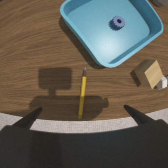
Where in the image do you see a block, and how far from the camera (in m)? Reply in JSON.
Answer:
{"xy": [149, 73], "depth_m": 0.117}

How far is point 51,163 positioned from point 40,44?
166 millimetres

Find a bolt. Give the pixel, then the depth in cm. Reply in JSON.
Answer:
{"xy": [164, 81], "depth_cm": 12.9}

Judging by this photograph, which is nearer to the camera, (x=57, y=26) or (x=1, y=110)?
(x=57, y=26)

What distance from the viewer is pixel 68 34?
13.6cm

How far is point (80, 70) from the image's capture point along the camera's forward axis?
15.1 centimetres

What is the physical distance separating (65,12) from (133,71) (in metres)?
0.153

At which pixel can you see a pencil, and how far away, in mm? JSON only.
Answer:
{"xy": [82, 94], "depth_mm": 153}

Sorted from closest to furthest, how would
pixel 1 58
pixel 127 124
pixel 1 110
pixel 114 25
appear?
pixel 114 25, pixel 1 58, pixel 1 110, pixel 127 124

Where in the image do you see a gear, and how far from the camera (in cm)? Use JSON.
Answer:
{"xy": [116, 25], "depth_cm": 11.6}

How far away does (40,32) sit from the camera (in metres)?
0.133

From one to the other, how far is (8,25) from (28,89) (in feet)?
0.522

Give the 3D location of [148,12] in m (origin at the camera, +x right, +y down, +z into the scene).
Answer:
(0.124, -0.133, 0.103)

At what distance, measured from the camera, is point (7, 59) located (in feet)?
0.468

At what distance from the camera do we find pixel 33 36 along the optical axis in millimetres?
134

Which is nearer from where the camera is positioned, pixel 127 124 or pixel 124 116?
pixel 124 116

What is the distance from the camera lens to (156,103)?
16.8cm

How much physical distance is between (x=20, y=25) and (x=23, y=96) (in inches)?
5.95

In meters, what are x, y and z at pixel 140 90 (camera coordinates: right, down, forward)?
(0.113, 0.014, 0.160)

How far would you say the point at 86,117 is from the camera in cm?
17.2

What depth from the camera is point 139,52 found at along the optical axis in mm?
142

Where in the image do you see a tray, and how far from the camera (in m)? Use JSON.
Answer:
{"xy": [104, 34], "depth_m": 0.133}
